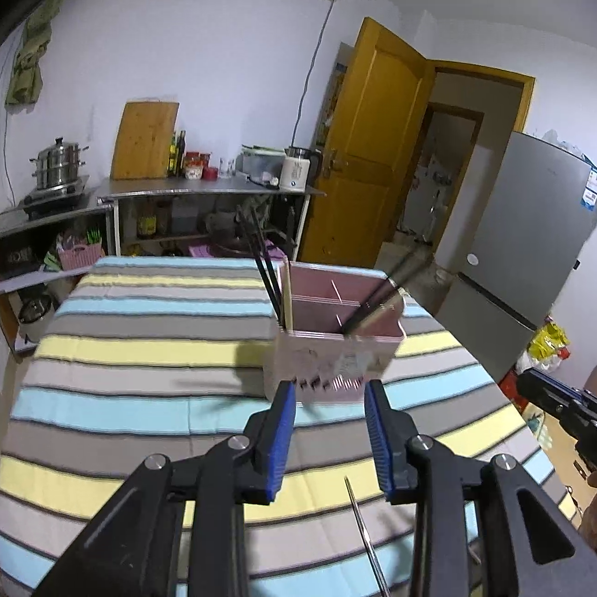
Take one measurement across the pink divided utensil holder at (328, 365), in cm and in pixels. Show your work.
True size ≈ 16.4 cm
Edge pixels: (325, 402), (347, 272)
Apparent size = sqrt((347 - 325)^2 + (402 - 272)^2) = 132 px
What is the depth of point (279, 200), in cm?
173.2
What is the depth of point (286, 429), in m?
0.09
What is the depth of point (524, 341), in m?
1.04
